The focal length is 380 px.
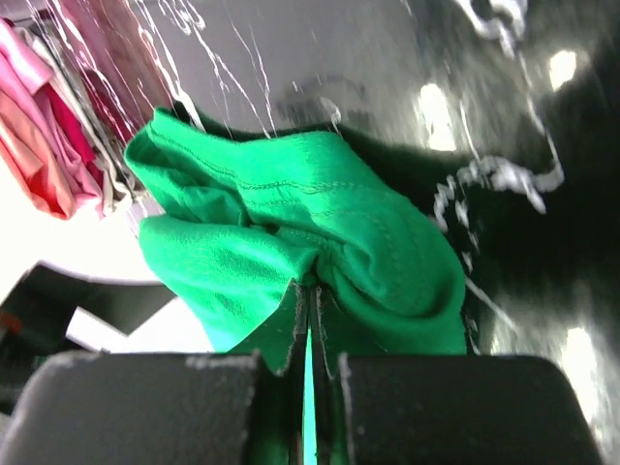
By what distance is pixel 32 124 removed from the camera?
363 mm

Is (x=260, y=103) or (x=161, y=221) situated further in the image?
(x=161, y=221)

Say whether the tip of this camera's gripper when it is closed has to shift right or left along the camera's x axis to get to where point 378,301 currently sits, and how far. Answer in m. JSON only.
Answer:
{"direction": "right", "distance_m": 0.020}

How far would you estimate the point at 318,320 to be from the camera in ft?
0.327

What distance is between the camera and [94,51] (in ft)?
0.837

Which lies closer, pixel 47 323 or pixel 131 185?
pixel 47 323

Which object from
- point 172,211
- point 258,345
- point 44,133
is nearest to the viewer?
point 258,345

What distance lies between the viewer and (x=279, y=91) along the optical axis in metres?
0.118

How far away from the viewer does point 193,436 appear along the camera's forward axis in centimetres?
3.0

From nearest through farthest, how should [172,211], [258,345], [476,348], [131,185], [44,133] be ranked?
1. [258,345]
2. [476,348]
3. [172,211]
4. [44,133]
5. [131,185]

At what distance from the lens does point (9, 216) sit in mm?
596

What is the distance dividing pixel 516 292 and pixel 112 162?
1.458ft

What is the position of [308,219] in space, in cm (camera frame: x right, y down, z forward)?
(-0.2, -0.6, 12.4)

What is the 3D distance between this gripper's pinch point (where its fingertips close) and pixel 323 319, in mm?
49

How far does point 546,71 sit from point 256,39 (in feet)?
0.272

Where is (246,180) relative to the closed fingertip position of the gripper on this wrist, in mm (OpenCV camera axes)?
(-23, -40, -8)

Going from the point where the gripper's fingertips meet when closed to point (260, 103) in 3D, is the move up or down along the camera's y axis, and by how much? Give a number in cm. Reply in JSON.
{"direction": "up", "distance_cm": 6.5}

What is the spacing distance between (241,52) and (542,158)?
0.096 m

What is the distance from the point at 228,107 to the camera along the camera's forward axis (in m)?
0.149

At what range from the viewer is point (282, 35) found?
103 millimetres

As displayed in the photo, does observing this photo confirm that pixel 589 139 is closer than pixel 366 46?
Yes

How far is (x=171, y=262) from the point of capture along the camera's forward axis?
0.596 feet

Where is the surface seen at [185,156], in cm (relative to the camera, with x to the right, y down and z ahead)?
(-5.9, -3.7, 17.5)

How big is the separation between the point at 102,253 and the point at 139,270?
7.2 centimetres

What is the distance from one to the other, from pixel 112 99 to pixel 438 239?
282 millimetres

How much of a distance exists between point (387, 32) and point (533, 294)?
6.5 centimetres

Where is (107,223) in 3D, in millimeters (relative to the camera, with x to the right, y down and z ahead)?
(-370, -24, 674)
